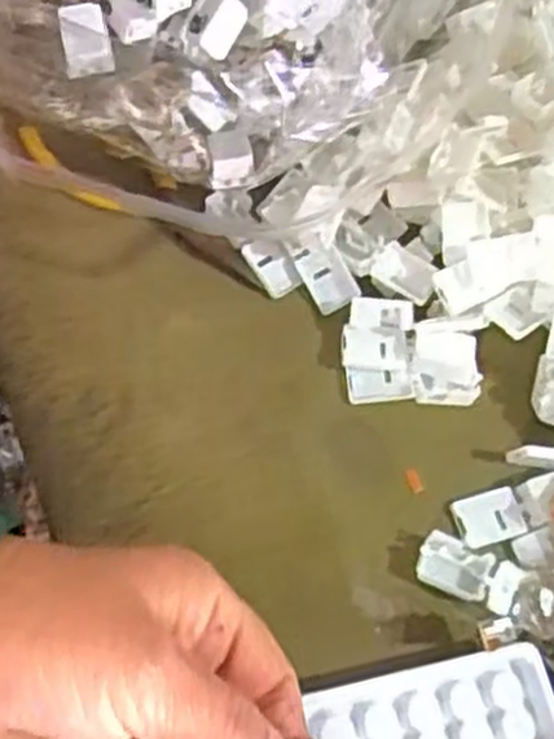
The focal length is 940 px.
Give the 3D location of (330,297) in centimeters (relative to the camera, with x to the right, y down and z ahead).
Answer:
(2.3, -3.2, 40.8)

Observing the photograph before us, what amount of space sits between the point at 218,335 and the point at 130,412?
0.163ft

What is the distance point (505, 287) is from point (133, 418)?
6.32 inches

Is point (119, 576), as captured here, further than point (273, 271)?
No

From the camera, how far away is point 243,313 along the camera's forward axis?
406 millimetres

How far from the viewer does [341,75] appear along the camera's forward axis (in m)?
0.39

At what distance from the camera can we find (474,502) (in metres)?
0.39

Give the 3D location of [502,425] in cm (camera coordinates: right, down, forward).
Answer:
(9.5, 2.2, 40.6)

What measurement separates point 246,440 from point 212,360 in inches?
1.42

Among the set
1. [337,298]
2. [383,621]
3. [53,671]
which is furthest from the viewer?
[337,298]

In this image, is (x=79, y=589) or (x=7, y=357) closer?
(x=79, y=589)

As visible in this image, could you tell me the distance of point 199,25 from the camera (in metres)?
0.36

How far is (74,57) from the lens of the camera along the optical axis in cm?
35.3

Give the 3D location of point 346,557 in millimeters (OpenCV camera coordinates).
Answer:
(26, 71, 377)

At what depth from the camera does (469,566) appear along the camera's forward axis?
37.5cm

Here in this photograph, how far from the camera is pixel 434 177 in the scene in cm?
38.6

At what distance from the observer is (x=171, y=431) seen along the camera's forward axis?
1.248 feet

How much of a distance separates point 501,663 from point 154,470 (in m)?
0.14

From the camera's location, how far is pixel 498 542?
385mm

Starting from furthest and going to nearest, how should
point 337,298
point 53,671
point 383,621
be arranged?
point 337,298, point 383,621, point 53,671

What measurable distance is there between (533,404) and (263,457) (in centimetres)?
11.6

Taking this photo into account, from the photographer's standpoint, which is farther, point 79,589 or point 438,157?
point 438,157

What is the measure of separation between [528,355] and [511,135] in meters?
0.10
